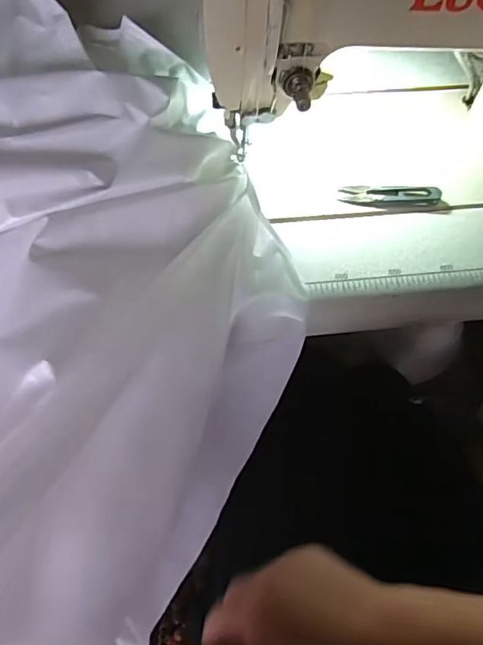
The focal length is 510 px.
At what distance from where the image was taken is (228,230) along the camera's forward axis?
1.507 feet

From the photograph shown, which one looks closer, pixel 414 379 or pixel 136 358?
pixel 136 358

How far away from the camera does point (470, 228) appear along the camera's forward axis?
0.507m

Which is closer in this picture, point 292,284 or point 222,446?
point 292,284

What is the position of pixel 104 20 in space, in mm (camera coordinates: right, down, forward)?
(-173, -379, 645)

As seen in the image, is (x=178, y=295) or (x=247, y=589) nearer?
(x=247, y=589)

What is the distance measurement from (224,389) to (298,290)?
120mm

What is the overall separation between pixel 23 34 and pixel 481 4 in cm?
42.2

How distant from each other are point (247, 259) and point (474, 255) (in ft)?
0.723

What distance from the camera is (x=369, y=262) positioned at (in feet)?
1.587

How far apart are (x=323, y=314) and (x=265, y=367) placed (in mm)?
74

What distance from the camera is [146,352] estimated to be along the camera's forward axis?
381mm

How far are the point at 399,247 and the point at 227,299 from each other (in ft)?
0.598

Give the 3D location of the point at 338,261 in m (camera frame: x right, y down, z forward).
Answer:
(0.091, -0.058, 0.483)

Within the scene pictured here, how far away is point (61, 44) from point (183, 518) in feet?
1.629

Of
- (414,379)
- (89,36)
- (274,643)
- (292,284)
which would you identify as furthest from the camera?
(414,379)

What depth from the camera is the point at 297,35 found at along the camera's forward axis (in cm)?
38.5

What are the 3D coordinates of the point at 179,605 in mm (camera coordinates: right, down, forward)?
(-68, 309, 561)

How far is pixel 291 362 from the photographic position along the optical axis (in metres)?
0.480

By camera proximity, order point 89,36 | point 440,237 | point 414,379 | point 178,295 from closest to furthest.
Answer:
point 178,295, point 440,237, point 89,36, point 414,379

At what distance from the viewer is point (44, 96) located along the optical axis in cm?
45.6

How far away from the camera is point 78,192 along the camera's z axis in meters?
0.426

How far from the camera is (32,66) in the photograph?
0.513 meters
